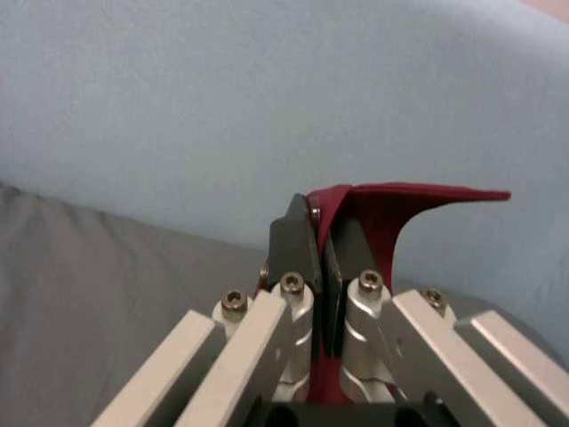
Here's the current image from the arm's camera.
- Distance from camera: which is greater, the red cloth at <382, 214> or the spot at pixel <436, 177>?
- The spot at pixel <436, 177>.
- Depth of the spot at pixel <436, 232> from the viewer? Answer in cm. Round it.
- 54 centimeters.
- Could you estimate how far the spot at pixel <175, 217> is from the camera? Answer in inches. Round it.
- 20 inches.
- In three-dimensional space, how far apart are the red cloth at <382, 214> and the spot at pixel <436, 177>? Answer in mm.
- 409 millimeters.
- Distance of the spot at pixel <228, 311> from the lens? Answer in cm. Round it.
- 9 centimeters.
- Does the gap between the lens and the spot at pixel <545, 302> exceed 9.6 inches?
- Yes.
